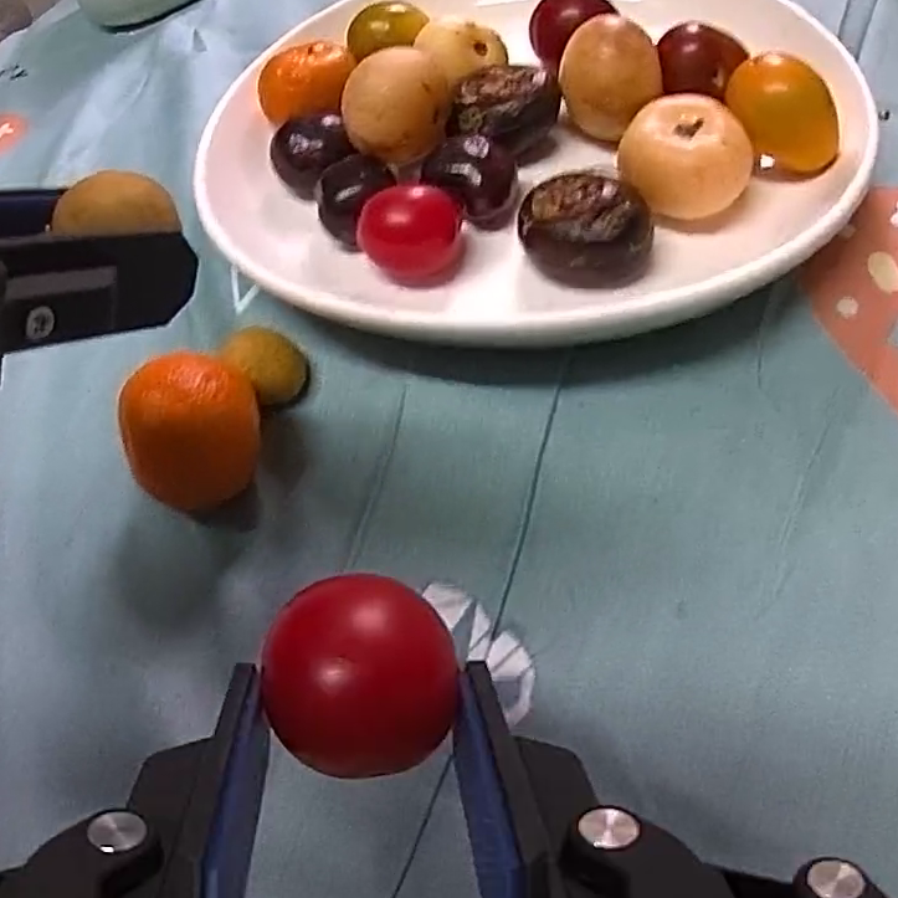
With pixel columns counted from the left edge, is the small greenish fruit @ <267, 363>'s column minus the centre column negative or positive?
negative
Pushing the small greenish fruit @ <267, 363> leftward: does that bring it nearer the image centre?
no
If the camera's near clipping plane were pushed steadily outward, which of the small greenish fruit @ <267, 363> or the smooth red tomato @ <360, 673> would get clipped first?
the smooth red tomato
